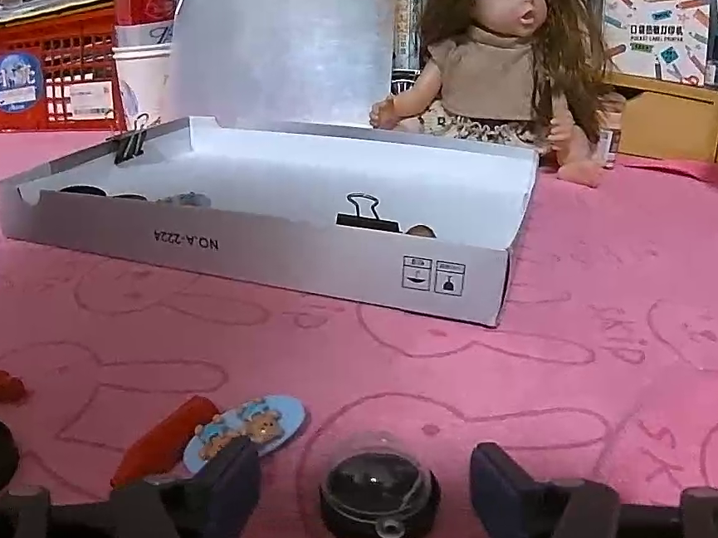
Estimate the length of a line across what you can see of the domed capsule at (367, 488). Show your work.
True size ≈ 3.2 cm
Edges: (325, 474), (436, 512)
Size in the image = √((436 - 325)² + (512 - 474)²) = 117 px
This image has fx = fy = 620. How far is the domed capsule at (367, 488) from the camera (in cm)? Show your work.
Distance = focal length × true size / size in the image = 620 × 3.2 / 117 = 17.0 cm
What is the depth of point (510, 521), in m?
0.096
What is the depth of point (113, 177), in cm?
42.5
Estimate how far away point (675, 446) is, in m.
0.194
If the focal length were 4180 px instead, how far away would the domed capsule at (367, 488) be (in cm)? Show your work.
Distance = focal length × true size / size in the image = 4180 × 3.2 / 117 = 114.3 cm
